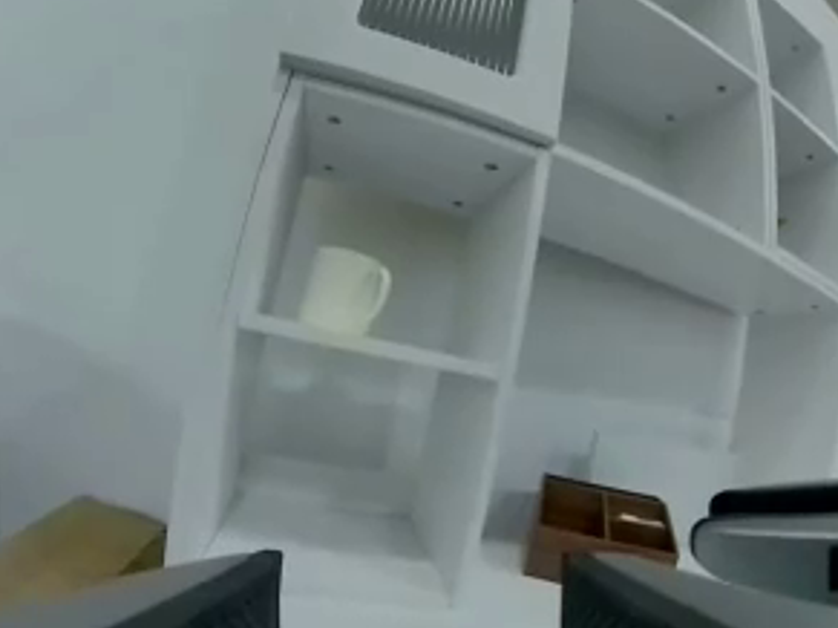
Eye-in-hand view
the cup camera depth = 45 cm.
the cup aperture needed = 8 cm.
